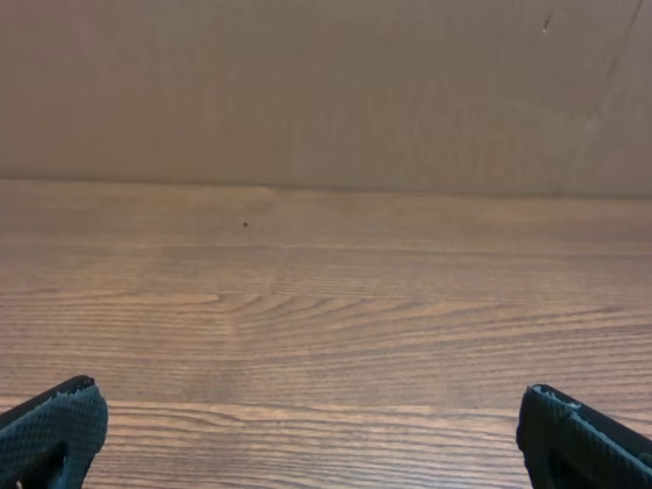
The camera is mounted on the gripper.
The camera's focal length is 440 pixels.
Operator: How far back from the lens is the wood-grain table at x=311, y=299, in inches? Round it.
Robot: 16 inches
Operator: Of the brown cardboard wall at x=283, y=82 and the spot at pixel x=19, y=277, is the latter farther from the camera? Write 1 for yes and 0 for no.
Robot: 0
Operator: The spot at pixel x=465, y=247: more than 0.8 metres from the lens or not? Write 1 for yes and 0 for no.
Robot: 0
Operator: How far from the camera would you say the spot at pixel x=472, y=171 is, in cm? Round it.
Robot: 62 centimetres
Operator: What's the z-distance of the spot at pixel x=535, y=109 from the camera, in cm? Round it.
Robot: 57 centimetres
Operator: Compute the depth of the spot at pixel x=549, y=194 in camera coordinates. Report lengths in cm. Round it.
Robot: 64 centimetres
